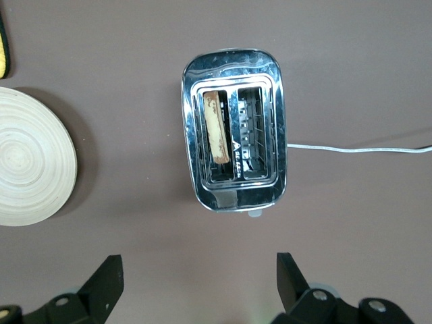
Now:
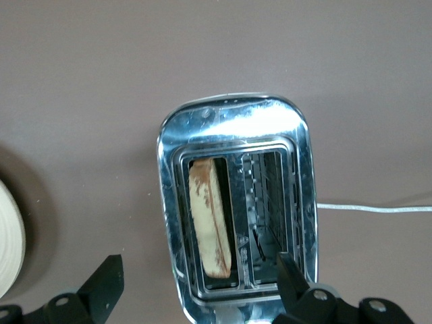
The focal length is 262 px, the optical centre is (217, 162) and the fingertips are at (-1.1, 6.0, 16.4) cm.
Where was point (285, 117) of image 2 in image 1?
[266, 63]
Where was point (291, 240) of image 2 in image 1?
[268, 147]
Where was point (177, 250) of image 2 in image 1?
[194, 151]
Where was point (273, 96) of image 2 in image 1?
[258, 50]
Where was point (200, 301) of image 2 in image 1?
[207, 189]
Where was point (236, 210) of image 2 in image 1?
[233, 125]
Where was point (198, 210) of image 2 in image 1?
[209, 116]
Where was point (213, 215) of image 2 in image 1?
[218, 118]
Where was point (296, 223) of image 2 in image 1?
[272, 136]
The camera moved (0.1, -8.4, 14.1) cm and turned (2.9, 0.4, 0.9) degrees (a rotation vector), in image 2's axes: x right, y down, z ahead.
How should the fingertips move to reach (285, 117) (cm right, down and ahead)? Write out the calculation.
In image 1: (266, 63)
Lens distortion: small
Without the rotation = (266, 63) rotated by (-2.9, -0.4, -0.9) degrees = (262, 77)
Disparity in y = 77 − 117 = -40 px
Pixels from centre = 77 − 162 = -85 px
Depth = (focal length × move down − pixels from centre × move ahead) ÷ disparity = (262 × (-8.4) − (-85) × 14.1) ÷ (-40) = (-2200.8 − (-1198.5)) ÷ (-40) = -1002.3 ÷ (-40) = 25.1 cm
Right of the camera = (x − centre x) × depth ÷ focal length = (285 − 217) × 25.1 ÷ 262 = 6.5 cm
Down from the camera = (y − centre y) × depth ÷ focal length = (117 − 162) × 25.1 ÷ 262 = -4.3 cm
From the fingertips = (right, down, depth) − fingertips = (6.5, -4.3, 25.1) − (-1.1, 6.0, 16.4) = (7.6, -10.3, 8.7) cm
Would closing now pinch that exact spot? no
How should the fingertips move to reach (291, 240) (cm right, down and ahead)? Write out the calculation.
In image 1: (268, 147)
Lens distortion: small
Without the rotation = (268, 147) rotated by (-2.9, -0.4, -0.9) degrees = (266, 160)
Disparity in y = 160 − 240 = -80 px
Pixels from centre = 160 − 162 = -2 px
Depth = (focal length × move down − pixels from centre × move ahead) ÷ disparity = (262 × (-8.4) − (-2) × 14.1) ÷ (-80) = (-2200.8 − (-28.2)) ÷ (-80) = -2172.6 ÷ (-80) = 27.2 cm
Right of the camera = (x − centre x) × depth ÷ focal length = (291 − 217) × 27.2 ÷ 262 = 7.7 cm
Down from the camera = (y − centre y) × depth ÷ focal length = (240 − 162) × 27.2 ÷ 262 = 8.1 cm
From the fingertips = (right, down, depth) − fingertips = (7.7, 8.1, 27.2) − (-1.1, 6.0, 16.4) = (8.8, 2.1, 10.8) cm
Would closing now pinch that exact spot? no
